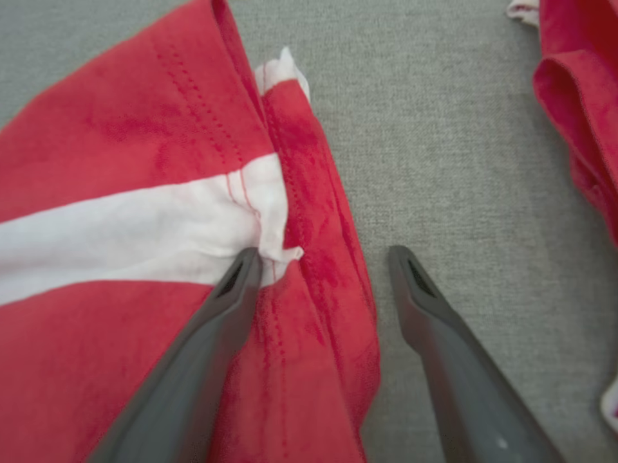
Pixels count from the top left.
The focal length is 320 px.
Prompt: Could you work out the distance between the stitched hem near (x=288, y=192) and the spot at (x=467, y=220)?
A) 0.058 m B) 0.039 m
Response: A

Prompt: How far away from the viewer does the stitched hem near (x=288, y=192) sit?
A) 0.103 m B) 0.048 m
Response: A

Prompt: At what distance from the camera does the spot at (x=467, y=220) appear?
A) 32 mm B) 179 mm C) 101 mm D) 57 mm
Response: C

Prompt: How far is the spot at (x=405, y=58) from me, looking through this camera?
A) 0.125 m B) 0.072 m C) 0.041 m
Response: A

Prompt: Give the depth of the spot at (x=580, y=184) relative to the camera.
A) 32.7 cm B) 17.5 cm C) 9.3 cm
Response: C

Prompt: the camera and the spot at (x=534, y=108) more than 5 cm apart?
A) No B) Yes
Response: B

